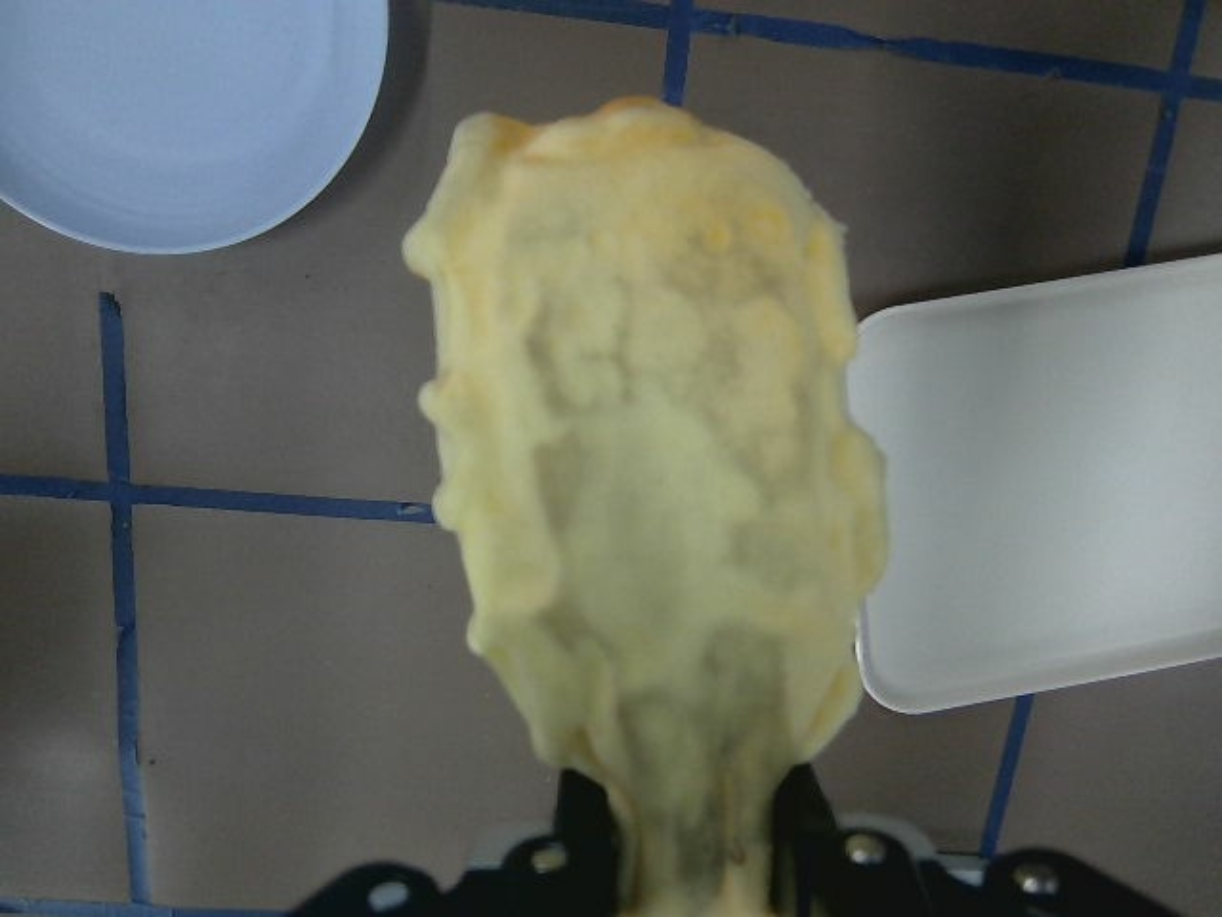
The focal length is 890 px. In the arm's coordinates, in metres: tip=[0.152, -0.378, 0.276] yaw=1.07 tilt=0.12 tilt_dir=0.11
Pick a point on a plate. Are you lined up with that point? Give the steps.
Plate: pixel (1045, 415)
Spot straight below the gripper: (599, 457)
Offset right in the picture ≈ 0.226 m
Offset up in the picture ≈ 0.013 m
Picture right, in the arm's axes = (cos(yaw), sin(yaw)) = (cos(1.07), sin(1.07)) = (0.480, 0.877)
Picture up, in the arm's axes = (-sin(yaw), cos(yaw)) = (-0.877, 0.480)
Move = offset right × picture right + offset up × picture up = 0.226 × (0.480, 0.877) + 0.013 × (-0.877, 0.480) = (0.097, 0.204) m
Target = tip + move = (0.152, -0.378) + (0.097, 0.204) = (0.249, -0.174) m
Length of the move = √(0.097² + 0.204²) = 0.226 m
Lined up (within 0.02 m)? 0.226 ≥ 0.02, so no
